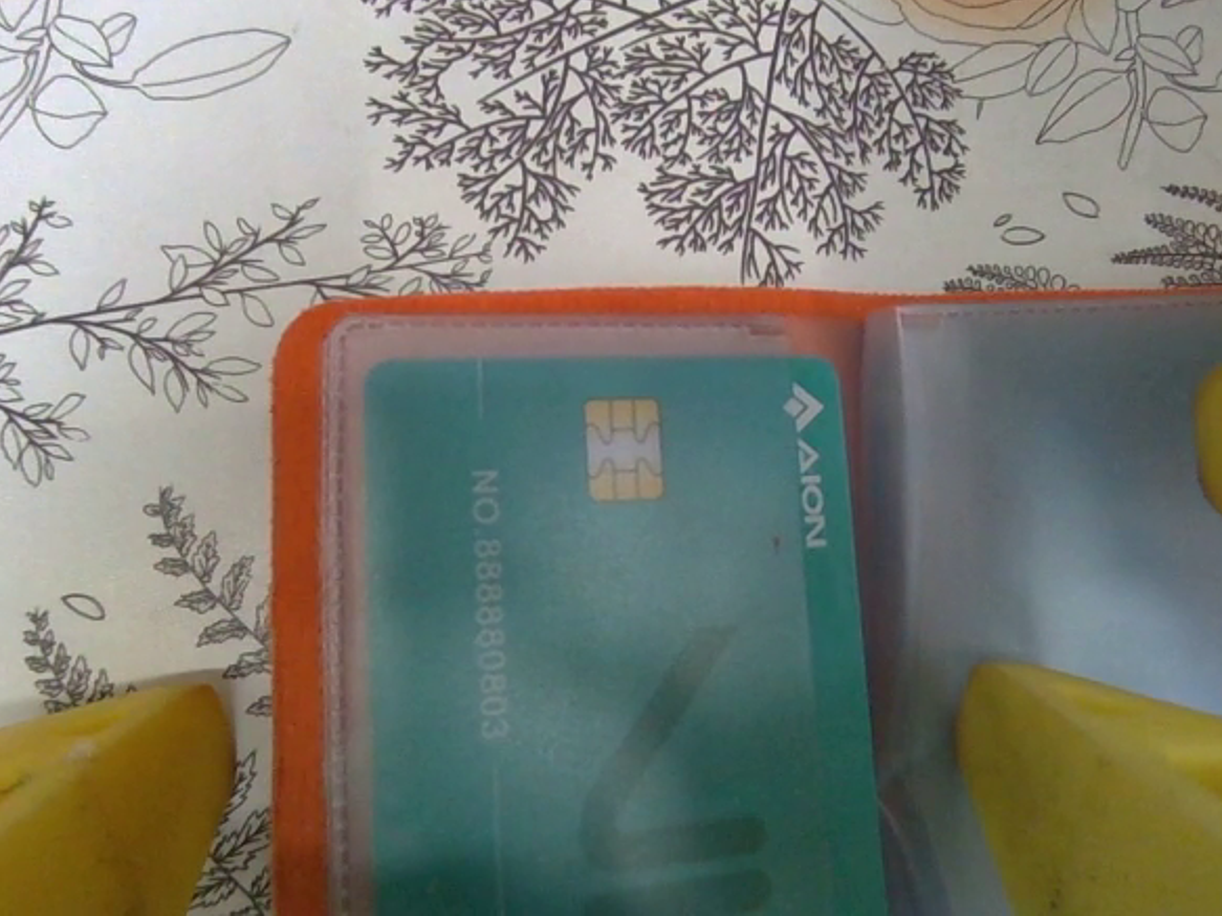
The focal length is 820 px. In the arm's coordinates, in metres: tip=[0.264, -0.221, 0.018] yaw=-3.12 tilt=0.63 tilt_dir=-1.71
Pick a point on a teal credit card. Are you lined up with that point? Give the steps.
Teal credit card: pixel (619, 707)
Going straight down, the gripper lands at: (588, 713)
Offset right in the image ≈ 0.002 m
Offset up in the image ≈ 0.002 m
Image right, in the arm's axes = (cos(yaw), sin(yaw)) = (cos(-3.12), sin(-3.12)) = (-1.000, -0.022)
Image up, in the arm's axes = (-sin(yaw), cos(yaw)) = (0.022, -1.000)
Move = offset right × image right + offset up × image up = 0.002 × (-1.000, -0.022) + 0.002 × (0.022, -1.000) = (-0.002, -0.002) m
Target = tip + move = (0.264, -0.221) + (-0.002, -0.002) = (0.262, -0.223) m
Length of the move = √((-0.002)² + (-0.002)²) = 0.003 m
Lined up (within 0.02 m)? 0.003 < 0.02, so yes
